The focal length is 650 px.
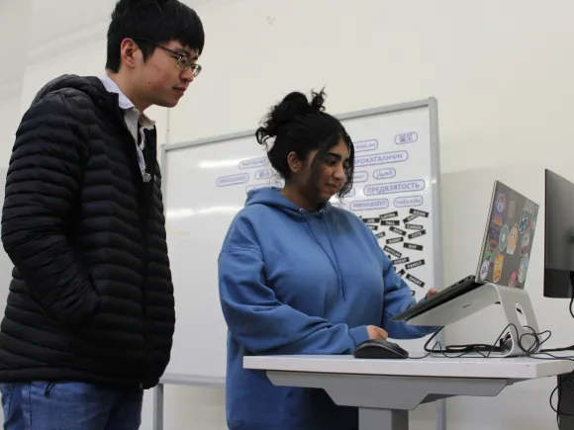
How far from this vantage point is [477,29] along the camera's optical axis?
8.16ft

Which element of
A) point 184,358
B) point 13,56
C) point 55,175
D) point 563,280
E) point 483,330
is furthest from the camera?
point 13,56

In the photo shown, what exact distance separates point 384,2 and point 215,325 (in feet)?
5.01

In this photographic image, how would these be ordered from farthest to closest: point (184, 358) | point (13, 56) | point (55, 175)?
point (13, 56) → point (184, 358) → point (55, 175)

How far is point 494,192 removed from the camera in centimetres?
120

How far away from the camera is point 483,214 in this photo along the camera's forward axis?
2.38m

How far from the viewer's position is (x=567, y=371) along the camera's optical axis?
1.07 m

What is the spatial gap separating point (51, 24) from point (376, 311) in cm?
300

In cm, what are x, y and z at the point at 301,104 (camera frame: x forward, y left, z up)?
(162, -4, 28)

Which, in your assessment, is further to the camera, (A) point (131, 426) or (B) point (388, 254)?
(B) point (388, 254)

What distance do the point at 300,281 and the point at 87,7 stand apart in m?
2.75

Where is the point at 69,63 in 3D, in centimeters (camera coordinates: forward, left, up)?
(381, 125, 87)

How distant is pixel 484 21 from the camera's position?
248 centimetres

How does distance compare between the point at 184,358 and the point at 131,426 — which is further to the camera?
the point at 184,358

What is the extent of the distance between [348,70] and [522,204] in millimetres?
1564

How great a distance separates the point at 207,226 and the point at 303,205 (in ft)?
4.42

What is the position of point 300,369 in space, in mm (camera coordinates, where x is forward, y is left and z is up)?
(1113, -23, -263)

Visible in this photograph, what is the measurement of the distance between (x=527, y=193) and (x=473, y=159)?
0.24m

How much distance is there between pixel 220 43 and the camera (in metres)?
3.23

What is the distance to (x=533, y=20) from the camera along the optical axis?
2387mm

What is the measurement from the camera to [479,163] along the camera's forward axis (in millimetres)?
2412

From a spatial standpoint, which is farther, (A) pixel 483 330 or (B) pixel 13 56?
(B) pixel 13 56

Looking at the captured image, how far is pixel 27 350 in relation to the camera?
42.1 inches
